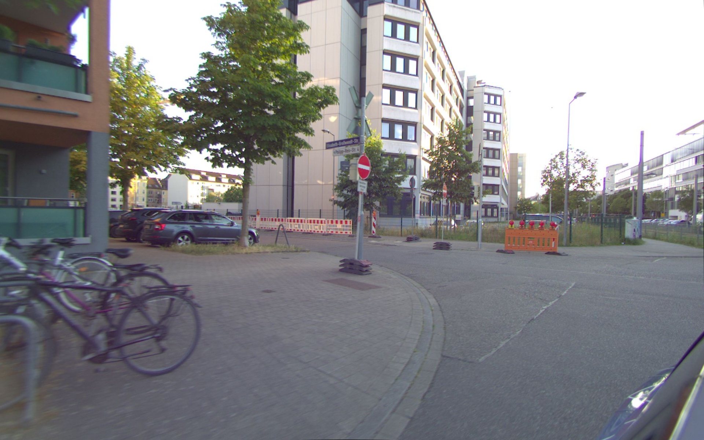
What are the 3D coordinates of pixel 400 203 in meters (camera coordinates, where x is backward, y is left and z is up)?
(-35.64, -5.25, 1.19)

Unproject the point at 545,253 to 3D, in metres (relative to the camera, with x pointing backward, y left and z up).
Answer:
(-15.06, -8.18, -1.48)

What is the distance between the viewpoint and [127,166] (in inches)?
850

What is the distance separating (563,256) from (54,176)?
54.3ft

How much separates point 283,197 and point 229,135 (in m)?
23.5

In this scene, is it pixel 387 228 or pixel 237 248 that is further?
pixel 387 228

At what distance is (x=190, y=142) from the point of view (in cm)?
1292

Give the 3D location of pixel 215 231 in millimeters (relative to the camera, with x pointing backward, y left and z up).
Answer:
(-14290, 5188, -577)

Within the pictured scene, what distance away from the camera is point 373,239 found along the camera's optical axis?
20.8 meters

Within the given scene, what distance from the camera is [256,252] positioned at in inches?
474

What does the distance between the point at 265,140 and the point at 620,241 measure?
20.1m

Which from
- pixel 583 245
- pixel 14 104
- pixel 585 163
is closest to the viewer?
pixel 14 104

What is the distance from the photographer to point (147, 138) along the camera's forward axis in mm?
20028

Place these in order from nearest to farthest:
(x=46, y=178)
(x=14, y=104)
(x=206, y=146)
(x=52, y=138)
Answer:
(x=14, y=104) < (x=52, y=138) < (x=46, y=178) < (x=206, y=146)

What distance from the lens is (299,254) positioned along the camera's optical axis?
1244cm

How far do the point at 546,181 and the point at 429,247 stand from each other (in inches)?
401

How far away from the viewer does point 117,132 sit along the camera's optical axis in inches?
847

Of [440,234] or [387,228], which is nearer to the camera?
[440,234]

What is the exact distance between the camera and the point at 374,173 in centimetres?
2933

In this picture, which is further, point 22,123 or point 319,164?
point 319,164

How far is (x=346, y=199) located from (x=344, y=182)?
4.25ft

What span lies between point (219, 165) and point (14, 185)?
6050 millimetres

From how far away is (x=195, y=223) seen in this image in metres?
13.6
